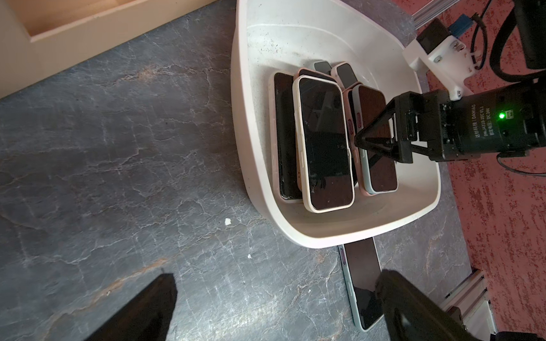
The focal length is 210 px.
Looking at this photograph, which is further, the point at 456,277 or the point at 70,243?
the point at 456,277

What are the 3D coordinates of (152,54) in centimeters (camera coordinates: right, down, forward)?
(-12.3, -11.2, 21.8)

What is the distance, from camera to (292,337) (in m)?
0.25

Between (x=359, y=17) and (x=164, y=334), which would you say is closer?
(x=164, y=334)

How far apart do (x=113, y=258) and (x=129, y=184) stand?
5.6cm

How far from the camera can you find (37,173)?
0.16 m

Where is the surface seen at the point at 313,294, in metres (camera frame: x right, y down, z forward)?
(0.051, 0.145, 0.274)

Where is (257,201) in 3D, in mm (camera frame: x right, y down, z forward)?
(-14, 27, 202)

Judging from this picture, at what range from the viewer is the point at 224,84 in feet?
0.84

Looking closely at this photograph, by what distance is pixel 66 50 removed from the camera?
16.2 cm

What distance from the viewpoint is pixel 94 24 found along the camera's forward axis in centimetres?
16.1

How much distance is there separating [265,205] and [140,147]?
0.417ft

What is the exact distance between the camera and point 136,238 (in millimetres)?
188

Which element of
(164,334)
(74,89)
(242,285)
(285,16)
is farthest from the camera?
(285,16)

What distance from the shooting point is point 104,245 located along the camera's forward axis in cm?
17.7

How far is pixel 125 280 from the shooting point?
0.590ft

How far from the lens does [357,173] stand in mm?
295

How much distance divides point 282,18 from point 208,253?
0.28 m

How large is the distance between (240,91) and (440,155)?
197 millimetres

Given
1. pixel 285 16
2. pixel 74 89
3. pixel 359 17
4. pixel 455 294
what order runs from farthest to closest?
pixel 455 294 > pixel 359 17 > pixel 285 16 > pixel 74 89

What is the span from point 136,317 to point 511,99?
292 mm

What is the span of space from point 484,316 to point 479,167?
352 mm
